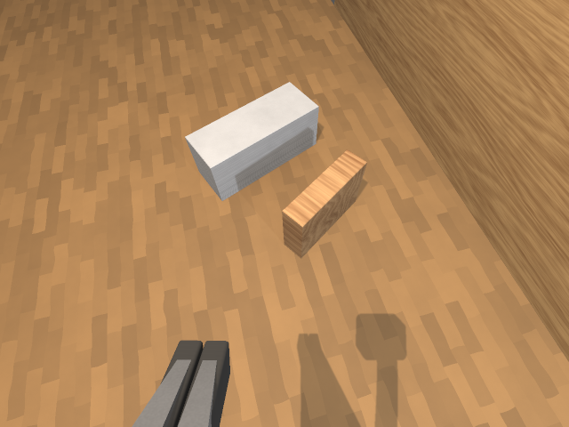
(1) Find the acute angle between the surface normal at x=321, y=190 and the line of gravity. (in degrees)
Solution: About 0°
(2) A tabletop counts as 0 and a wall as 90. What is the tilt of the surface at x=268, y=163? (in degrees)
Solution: About 90°
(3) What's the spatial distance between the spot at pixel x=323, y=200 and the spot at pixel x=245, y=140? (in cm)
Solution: About 14.7 cm
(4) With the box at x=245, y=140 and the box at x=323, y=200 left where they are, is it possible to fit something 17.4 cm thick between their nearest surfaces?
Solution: No
